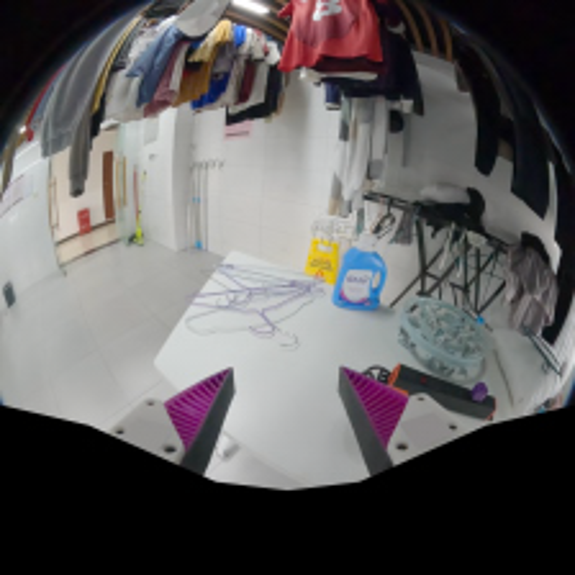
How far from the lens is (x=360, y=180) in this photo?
0.95 meters

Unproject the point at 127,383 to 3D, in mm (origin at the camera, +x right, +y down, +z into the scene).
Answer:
(-1057, 639, 1077)

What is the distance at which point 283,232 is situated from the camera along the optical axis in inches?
80.72

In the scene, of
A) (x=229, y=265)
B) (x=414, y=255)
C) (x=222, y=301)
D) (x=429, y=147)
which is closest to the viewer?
(x=222, y=301)

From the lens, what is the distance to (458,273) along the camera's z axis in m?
0.81

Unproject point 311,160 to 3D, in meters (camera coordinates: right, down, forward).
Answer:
(0.194, -1.015, 1.599)

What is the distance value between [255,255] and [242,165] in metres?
0.94

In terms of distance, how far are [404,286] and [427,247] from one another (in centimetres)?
38.8

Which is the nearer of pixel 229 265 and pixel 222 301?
pixel 222 301

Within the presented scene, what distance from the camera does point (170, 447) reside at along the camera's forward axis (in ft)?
0.20

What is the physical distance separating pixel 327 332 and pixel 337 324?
0.05 metres

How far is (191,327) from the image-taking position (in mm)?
539

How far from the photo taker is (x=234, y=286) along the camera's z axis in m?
0.74

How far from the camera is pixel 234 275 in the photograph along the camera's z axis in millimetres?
805

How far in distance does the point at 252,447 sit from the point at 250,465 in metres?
0.85

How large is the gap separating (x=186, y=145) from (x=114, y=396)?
255.4 centimetres

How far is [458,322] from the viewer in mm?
561

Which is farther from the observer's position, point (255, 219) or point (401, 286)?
point (255, 219)

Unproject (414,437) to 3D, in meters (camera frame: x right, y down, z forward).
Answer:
(0.052, 0.062, 0.064)

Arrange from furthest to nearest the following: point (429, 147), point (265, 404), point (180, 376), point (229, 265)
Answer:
point (429, 147) → point (229, 265) → point (180, 376) → point (265, 404)

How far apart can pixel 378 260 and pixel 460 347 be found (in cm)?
36.5

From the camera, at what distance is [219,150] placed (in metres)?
1.93

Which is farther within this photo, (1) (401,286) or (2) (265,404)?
(1) (401,286)
